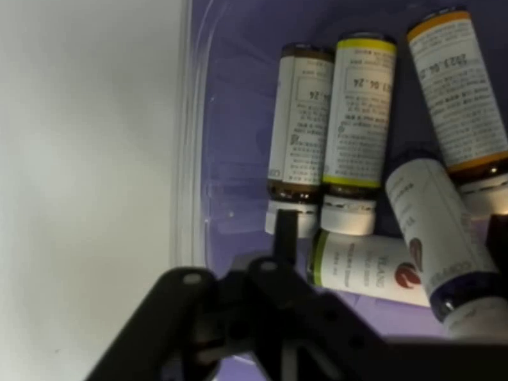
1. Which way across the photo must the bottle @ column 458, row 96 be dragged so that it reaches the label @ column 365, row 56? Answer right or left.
left
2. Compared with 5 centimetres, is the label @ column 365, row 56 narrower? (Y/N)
Y
